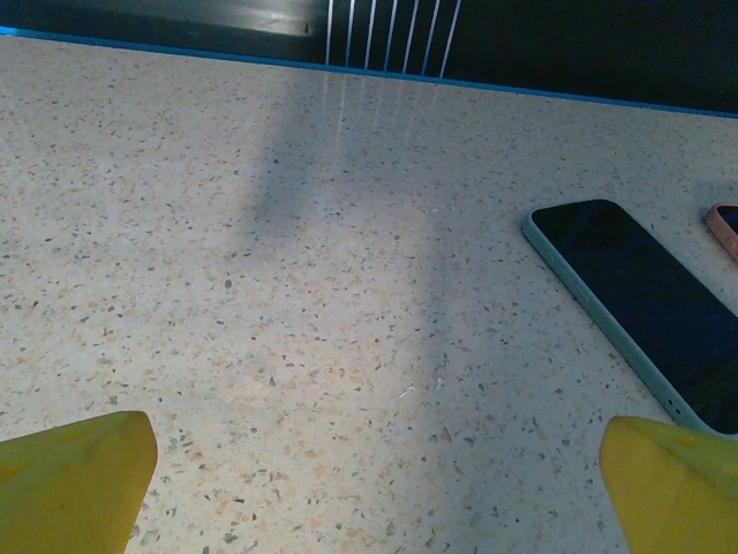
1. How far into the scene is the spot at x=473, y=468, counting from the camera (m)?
0.172 m
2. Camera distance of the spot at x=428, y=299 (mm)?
226 mm
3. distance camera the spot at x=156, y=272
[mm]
215 mm
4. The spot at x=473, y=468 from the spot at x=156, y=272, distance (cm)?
16.7 cm
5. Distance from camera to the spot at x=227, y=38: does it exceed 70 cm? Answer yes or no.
No
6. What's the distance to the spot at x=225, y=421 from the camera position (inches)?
6.7 in
